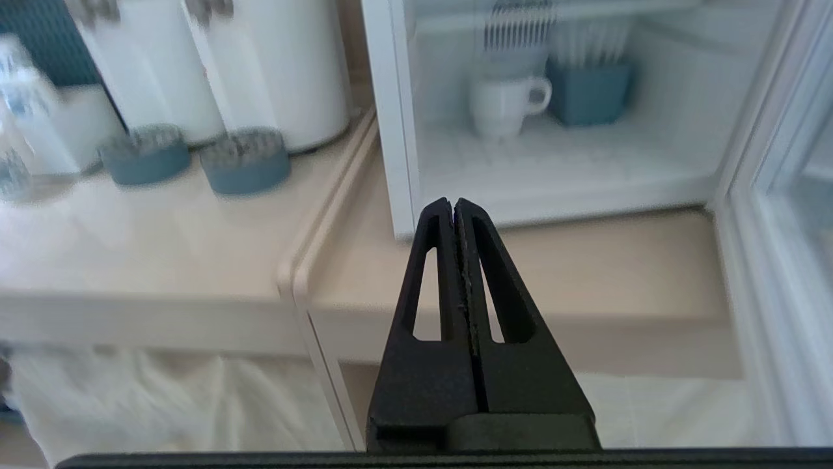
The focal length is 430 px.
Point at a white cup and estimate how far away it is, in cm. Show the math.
Pixel: (504, 105)
Opposite edges: (470, 109), (547, 106)
Size in pixels = √((547 - 470)² + (109 - 106)²) = 77 px
True size ≈ 9.1 cm
Distance = focal length · true size / size in pixels = 430 · 9.1 / 77 = 50.8 cm
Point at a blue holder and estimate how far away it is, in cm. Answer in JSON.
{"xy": [589, 92], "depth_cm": 52.0}
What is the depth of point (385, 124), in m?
0.381
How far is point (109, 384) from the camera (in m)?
0.776
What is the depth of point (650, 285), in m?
0.398
